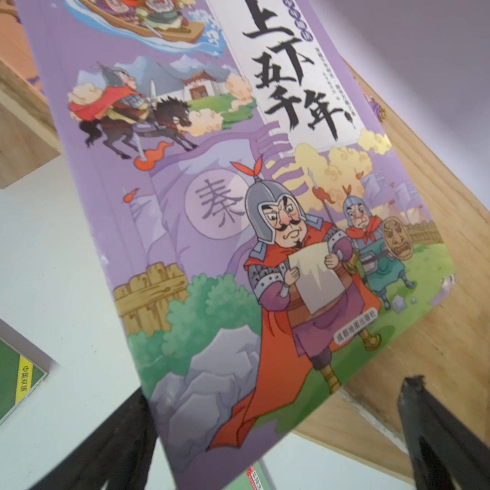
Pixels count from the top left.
The book at (233, 160) is located 0.084 meters from the end effector's fingertips.
